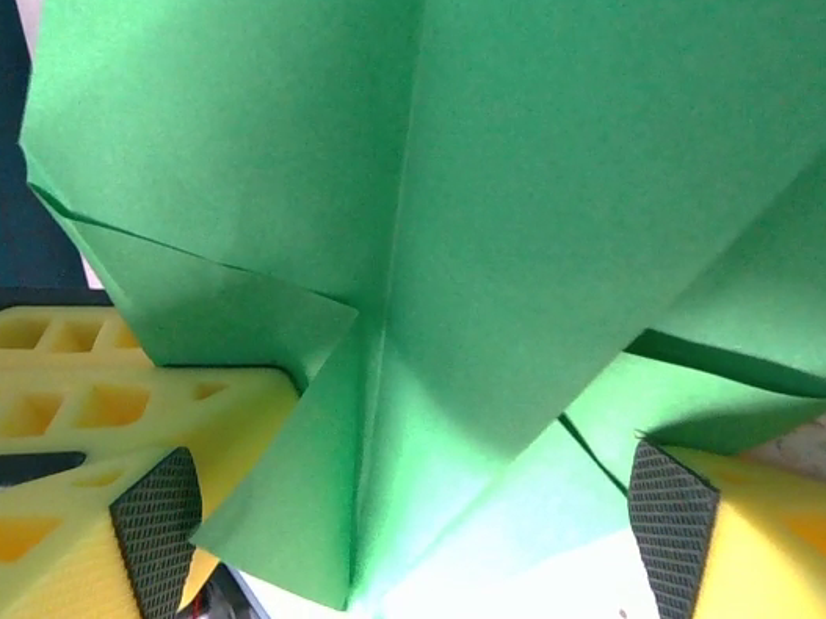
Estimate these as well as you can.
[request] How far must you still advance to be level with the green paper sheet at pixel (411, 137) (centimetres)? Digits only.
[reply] 1.8
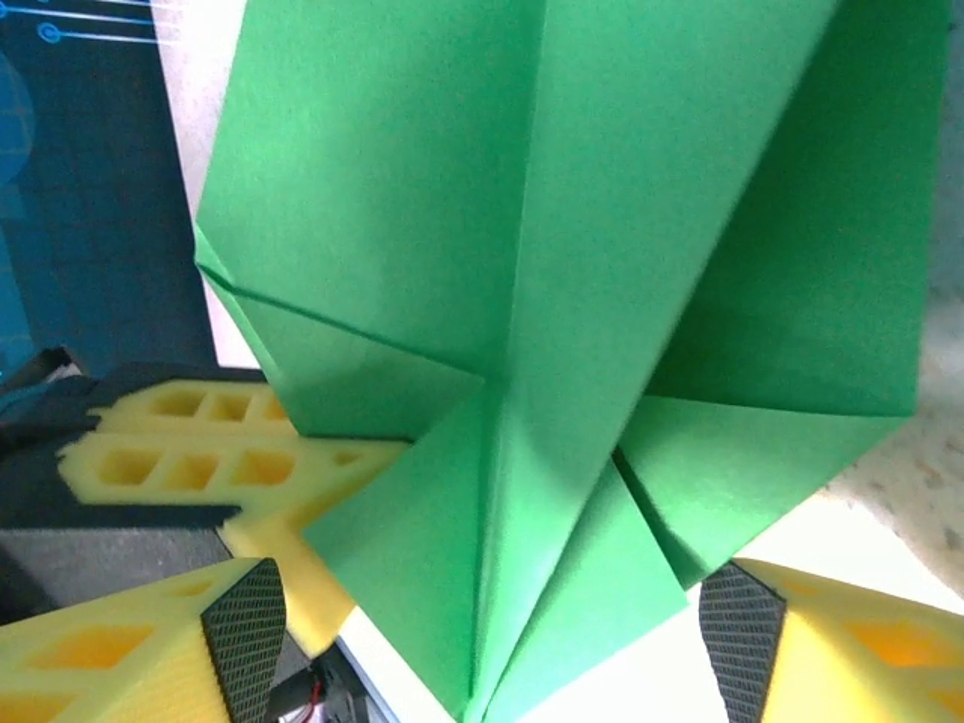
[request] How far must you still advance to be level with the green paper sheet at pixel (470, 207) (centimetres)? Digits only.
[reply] 2.4
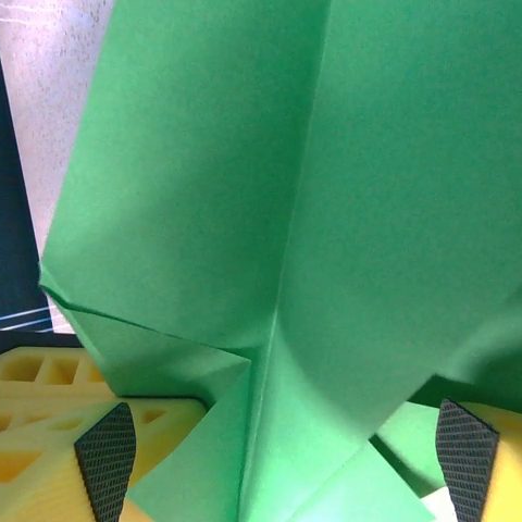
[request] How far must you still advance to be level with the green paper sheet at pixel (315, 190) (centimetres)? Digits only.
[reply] 2.1
